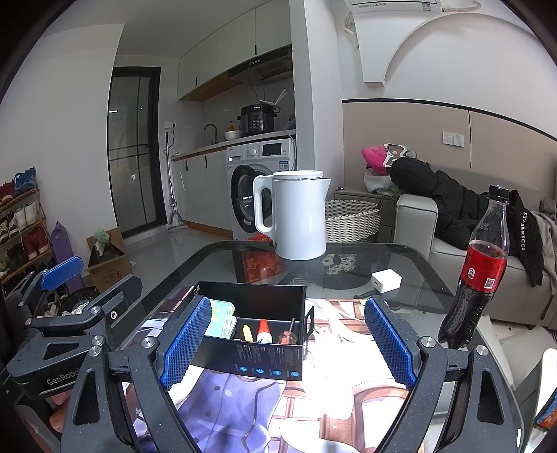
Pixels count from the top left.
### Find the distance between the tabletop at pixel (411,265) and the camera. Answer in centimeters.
49.8

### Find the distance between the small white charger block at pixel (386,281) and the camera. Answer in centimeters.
39.9

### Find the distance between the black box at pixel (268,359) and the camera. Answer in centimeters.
21.3

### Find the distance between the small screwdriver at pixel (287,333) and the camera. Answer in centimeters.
27.8

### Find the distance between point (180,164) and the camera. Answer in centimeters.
214.2

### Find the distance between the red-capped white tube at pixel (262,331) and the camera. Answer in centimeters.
29.3

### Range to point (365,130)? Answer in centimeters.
143.9

